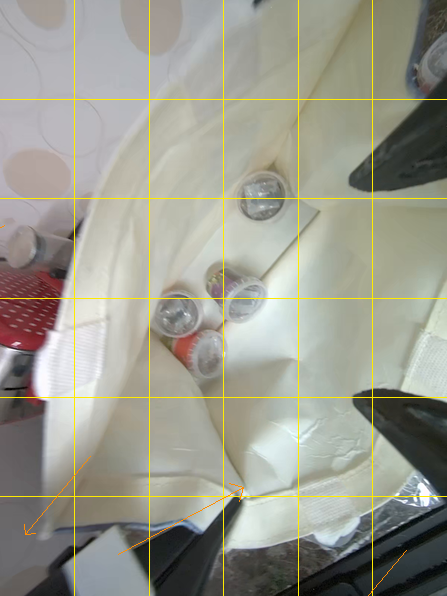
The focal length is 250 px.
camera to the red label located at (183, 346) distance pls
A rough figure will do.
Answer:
Around 36 cm.
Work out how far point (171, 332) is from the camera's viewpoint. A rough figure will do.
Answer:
Point (171, 332) sits about 37 cm away.
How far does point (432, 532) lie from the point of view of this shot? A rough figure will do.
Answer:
Roughly 30 cm.
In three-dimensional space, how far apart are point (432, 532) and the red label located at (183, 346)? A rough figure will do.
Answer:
35 cm or so.
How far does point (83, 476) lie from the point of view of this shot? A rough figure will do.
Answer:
It's about 16 cm away.
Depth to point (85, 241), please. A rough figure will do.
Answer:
It's roughly 11 cm from the lens.
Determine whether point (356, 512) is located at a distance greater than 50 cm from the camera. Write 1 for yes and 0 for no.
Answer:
0
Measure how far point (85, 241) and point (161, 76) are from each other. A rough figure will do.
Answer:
My estimate is 54 cm.
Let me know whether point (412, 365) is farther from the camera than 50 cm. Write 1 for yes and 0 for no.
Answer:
0
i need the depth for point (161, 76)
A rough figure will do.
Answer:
Around 47 cm.
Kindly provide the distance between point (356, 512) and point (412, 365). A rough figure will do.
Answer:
That's roughly 13 cm.
